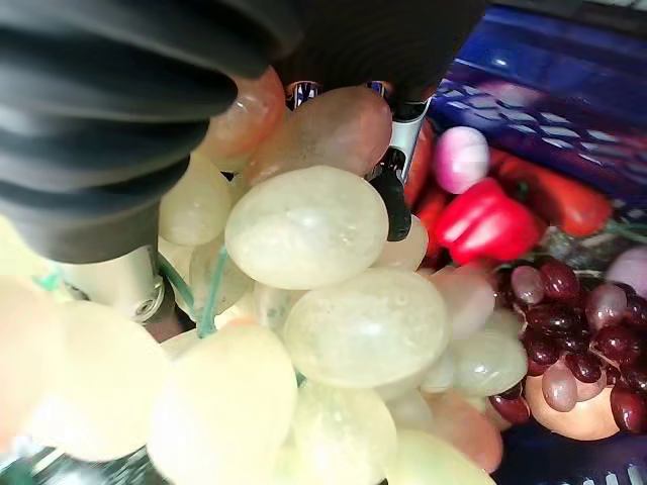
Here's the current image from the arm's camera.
is point 372,227 more distant from the lens than point 635,155
Format: JSON
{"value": false}
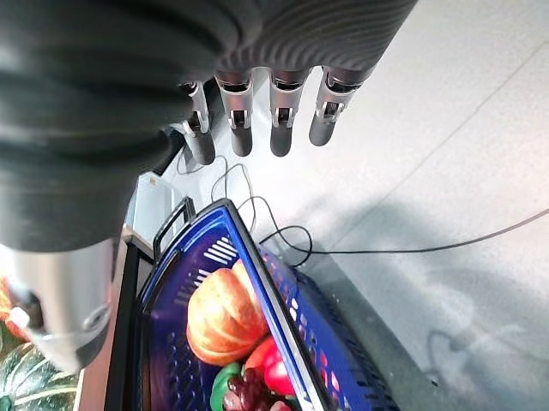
is point 416,129 more distant from the lens than point 521,161
Format: JSON
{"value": true}
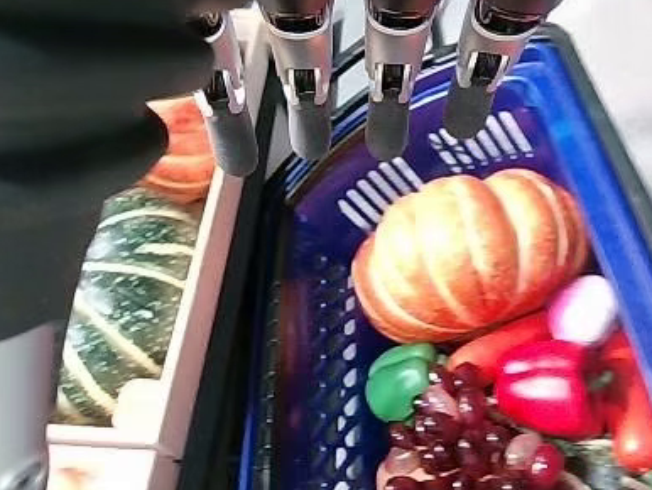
is point 105,215 more distant from the lens than point 374,115
Format: JSON
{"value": true}
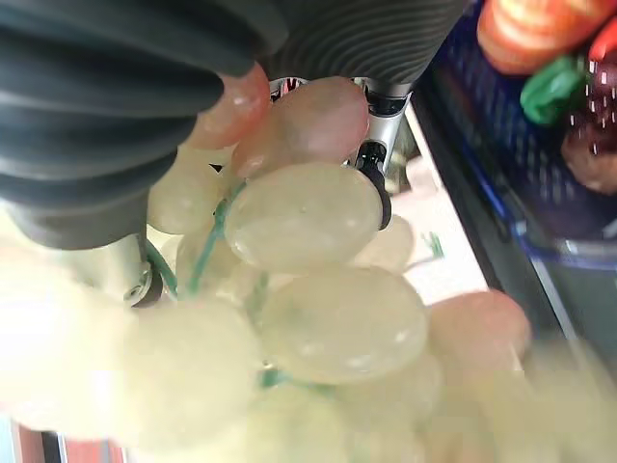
is point 480,169 more distant from the lens than point 522,319
Format: JSON
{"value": true}
